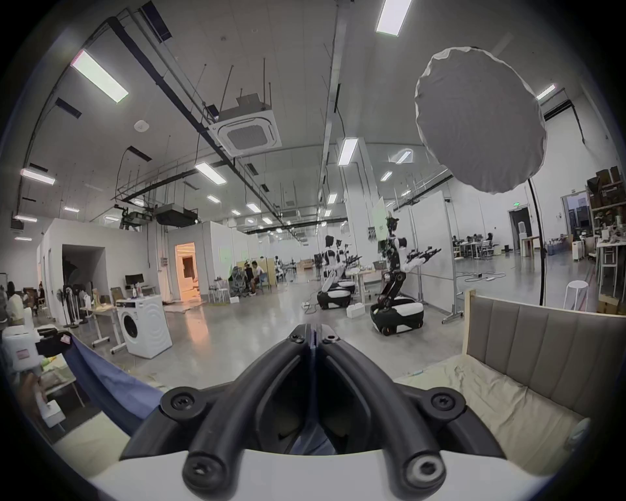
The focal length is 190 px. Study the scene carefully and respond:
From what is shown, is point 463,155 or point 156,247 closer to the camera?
point 463,155

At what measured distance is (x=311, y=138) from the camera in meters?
5.871

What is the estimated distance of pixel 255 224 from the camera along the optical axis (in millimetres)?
7989

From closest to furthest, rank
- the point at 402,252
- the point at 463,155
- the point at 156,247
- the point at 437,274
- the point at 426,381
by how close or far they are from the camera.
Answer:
the point at 426,381 < the point at 463,155 < the point at 402,252 < the point at 437,274 < the point at 156,247

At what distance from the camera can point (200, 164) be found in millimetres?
3290

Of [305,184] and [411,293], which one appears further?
[305,184]

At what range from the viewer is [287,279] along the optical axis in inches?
290.30

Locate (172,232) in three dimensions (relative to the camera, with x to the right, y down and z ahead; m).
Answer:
(-5.830, -0.776, 6.260)

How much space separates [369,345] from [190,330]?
10.953 feet

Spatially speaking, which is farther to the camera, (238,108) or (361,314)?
(361,314)

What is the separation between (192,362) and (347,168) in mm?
6774

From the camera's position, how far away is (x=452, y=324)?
1870mm

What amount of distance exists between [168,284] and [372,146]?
10.178 m

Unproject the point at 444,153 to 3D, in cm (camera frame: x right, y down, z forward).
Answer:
(80.2, -59.8, 84.4)

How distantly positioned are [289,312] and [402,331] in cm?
256.3

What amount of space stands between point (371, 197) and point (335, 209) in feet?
7.976

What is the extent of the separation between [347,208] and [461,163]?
5655mm

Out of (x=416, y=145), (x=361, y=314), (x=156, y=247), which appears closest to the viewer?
(x=361, y=314)

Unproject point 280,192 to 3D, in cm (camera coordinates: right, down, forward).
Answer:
(-156.3, -278.8, 854.2)

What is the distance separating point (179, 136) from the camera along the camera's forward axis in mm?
3966

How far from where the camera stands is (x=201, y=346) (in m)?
2.322

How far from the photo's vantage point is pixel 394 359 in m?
1.544

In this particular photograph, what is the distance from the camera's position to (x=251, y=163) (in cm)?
667.3
